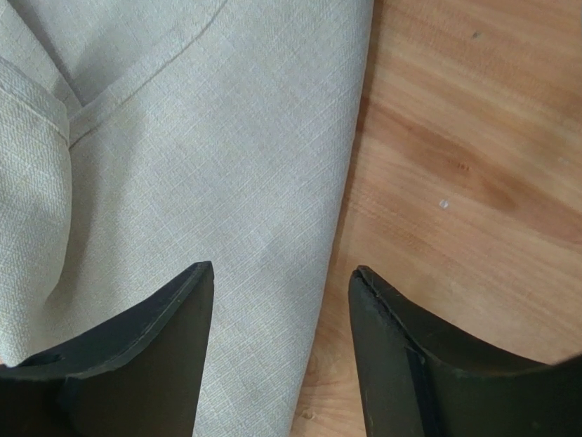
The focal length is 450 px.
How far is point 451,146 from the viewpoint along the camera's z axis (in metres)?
0.177

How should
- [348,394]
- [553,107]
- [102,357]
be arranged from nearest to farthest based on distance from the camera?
[102,357] → [553,107] → [348,394]

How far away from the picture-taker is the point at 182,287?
0.396 feet

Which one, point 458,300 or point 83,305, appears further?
point 83,305

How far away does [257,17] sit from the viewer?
7.44 inches

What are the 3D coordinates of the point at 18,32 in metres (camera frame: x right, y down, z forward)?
(-0.125, -0.085, 0.203)

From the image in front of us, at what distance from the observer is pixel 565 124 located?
16.9 centimetres

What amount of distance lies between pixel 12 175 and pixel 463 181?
0.587 feet

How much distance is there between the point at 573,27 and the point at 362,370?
5.77 inches

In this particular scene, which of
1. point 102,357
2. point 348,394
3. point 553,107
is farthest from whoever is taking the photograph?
point 348,394

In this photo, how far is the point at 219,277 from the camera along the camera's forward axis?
0.628 feet

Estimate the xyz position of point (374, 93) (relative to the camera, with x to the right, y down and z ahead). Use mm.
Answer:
(33, -50, 182)

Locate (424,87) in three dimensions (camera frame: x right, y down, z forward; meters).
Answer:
(0.052, -0.051, 0.178)

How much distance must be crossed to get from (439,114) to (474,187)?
3.2 cm

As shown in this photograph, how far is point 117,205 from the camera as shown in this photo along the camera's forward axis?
7.89 inches

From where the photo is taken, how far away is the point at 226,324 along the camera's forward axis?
0.607ft

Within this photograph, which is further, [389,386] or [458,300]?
[458,300]

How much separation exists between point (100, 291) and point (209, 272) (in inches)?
3.54

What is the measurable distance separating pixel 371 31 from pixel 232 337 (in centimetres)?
13.5

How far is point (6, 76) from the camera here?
17.1 centimetres

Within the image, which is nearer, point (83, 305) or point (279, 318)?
point (279, 318)

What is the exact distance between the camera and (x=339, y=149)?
18.0cm

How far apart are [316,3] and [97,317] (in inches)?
6.59
